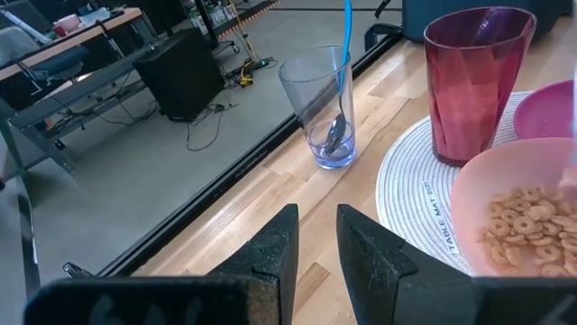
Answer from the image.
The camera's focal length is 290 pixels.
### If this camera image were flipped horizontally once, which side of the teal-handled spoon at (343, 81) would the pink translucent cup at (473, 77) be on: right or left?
Left

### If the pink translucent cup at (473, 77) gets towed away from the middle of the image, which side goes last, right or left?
Left

